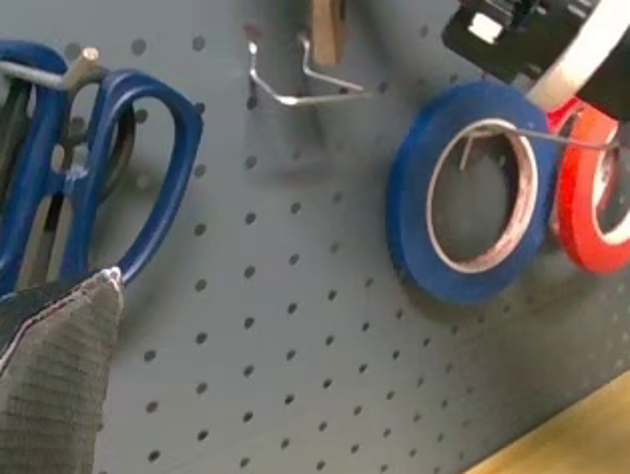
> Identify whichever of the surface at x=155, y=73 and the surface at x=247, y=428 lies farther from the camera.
The surface at x=247, y=428
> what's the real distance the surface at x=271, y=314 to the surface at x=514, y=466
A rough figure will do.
Roughly 24cm
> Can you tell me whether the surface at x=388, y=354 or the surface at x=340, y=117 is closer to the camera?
The surface at x=340, y=117
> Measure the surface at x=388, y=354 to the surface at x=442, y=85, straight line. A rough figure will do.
Roughly 14cm
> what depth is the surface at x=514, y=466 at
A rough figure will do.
Roughly 50cm
